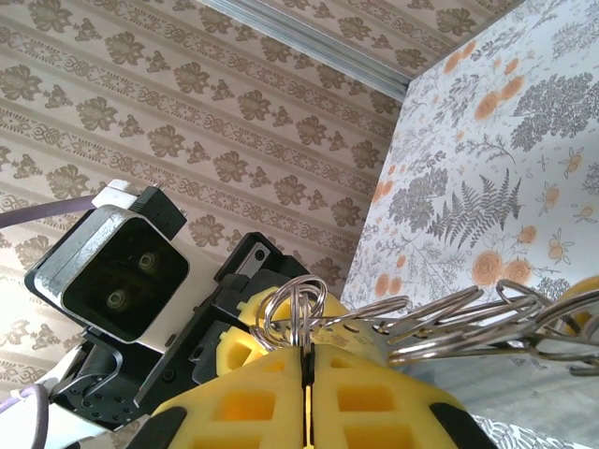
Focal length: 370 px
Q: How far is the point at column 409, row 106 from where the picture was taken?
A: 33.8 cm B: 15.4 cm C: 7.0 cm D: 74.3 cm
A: D: 74.3 cm
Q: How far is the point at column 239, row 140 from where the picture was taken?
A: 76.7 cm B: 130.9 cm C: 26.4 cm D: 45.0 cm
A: A: 76.7 cm
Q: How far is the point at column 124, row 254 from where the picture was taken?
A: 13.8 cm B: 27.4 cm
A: A: 13.8 cm
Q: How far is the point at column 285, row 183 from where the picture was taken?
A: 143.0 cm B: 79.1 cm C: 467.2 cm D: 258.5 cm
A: B: 79.1 cm
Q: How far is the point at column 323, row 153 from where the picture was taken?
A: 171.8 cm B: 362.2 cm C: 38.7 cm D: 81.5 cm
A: D: 81.5 cm
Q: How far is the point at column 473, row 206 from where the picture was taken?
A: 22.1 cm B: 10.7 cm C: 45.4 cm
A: C: 45.4 cm
